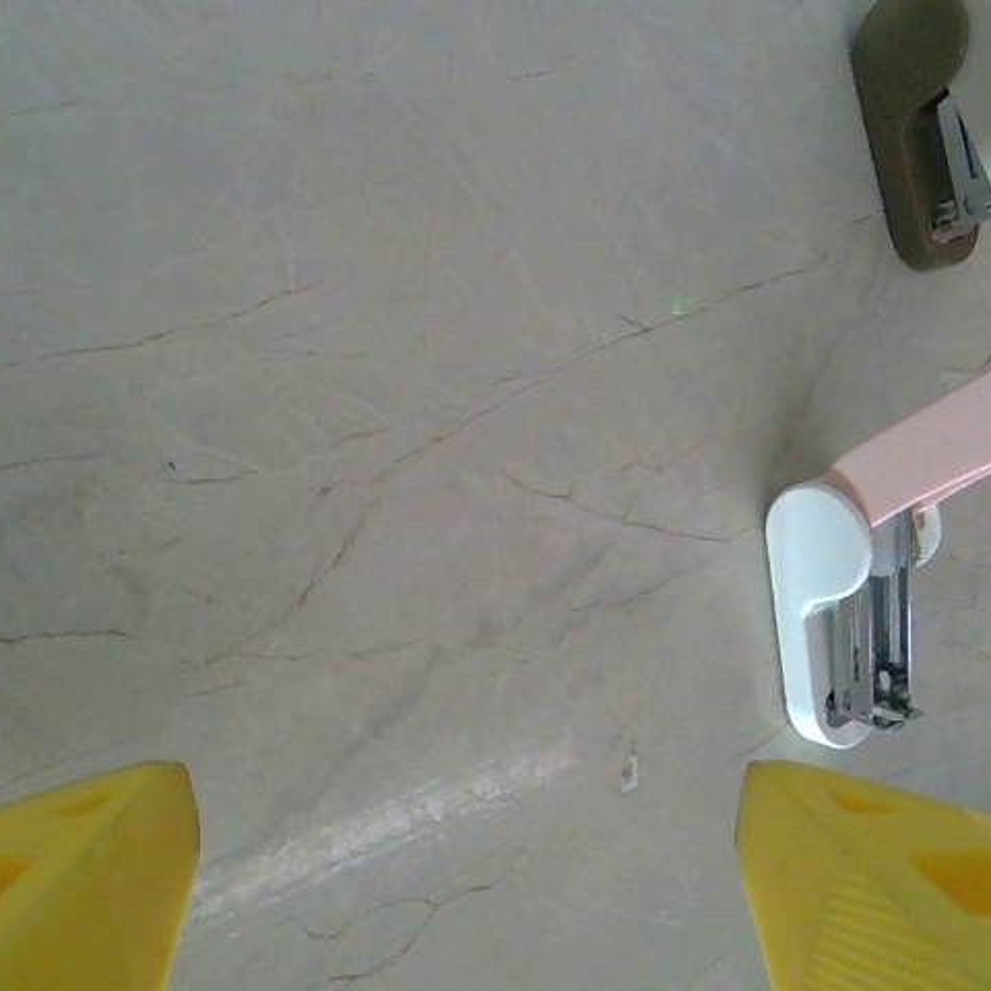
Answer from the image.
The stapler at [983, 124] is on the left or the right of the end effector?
I'd say right.
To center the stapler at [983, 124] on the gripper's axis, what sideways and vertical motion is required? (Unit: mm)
Shift 117 millimeters to the right and 69 millimeters up.
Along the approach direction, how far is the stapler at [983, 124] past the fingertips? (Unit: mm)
It's 130 millimeters.
